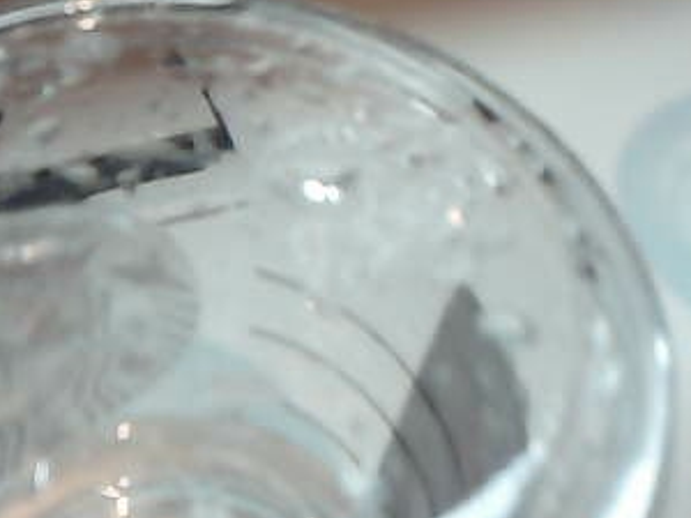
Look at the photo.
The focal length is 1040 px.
How long would a straight line from the surface at column 650, row 323 to the surface at column 365, row 8 be? Give it in mm. Use a full sentence.
The surface at column 650, row 323 and the surface at column 365, row 8 are 132 millimeters apart.
What is the distance between the camera and the surface at column 565, row 93? Give it in mm. Use a full sentence.
The depth at the surface at column 565, row 93 is 295 millimeters.
How far into the scene is the surface at column 369, row 14, counting from the camera? Give it in mm. Use a full sentence.
The distance between the lens and the surface at column 369, row 14 is 312 millimeters.
Work out how far the surface at column 657, row 109 is from the surface at column 369, row 14. Give it in mm. Use a full sentence.
Going straight from the surface at column 657, row 109 to the surface at column 369, row 14 covers 87 millimeters.
